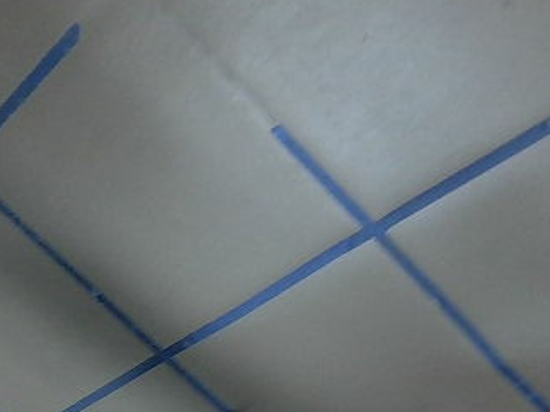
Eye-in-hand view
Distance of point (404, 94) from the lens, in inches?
20.0
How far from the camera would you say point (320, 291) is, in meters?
0.614
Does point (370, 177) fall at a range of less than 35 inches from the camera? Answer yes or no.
yes
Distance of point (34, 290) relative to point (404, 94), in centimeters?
38.2
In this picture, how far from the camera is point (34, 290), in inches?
27.5
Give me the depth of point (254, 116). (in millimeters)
542
